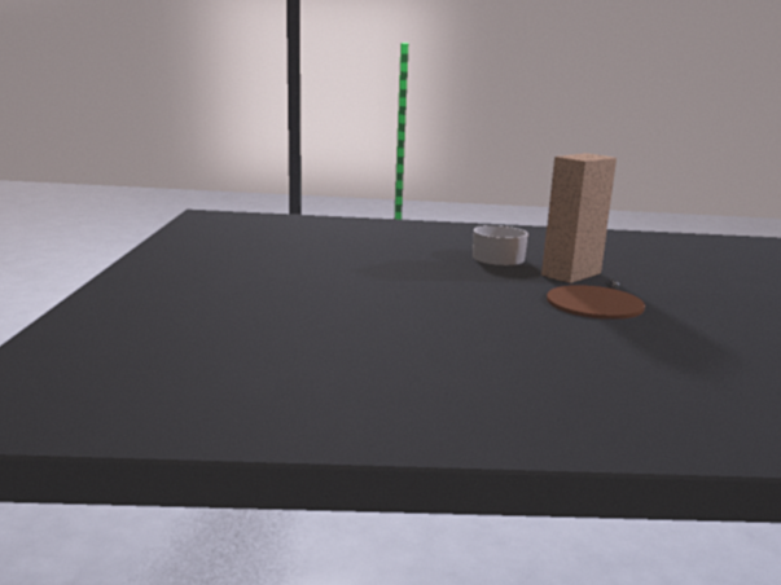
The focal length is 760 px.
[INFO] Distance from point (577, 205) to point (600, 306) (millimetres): 115
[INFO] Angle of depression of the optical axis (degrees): 17
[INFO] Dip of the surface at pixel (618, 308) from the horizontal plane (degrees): 1
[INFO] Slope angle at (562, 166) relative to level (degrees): 89
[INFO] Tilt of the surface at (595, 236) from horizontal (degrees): 90
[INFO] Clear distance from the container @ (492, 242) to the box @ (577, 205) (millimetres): 43
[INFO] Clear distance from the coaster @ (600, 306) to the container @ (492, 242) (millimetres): 96
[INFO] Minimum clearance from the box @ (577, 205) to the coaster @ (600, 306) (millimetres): 20
